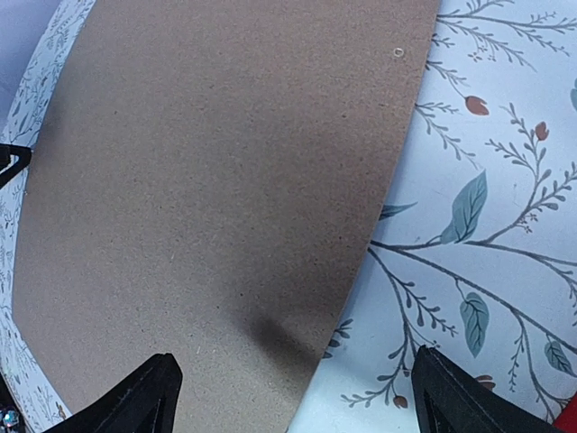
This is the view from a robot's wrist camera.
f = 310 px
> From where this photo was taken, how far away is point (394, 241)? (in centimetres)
10.3 cm
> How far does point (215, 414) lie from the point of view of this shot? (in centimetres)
12.3 cm
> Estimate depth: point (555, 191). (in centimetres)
8.1 cm
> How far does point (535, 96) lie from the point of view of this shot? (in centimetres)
8.5 cm
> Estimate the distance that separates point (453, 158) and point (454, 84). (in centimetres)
3.0 cm
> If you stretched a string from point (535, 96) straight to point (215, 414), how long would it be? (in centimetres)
19.4 cm
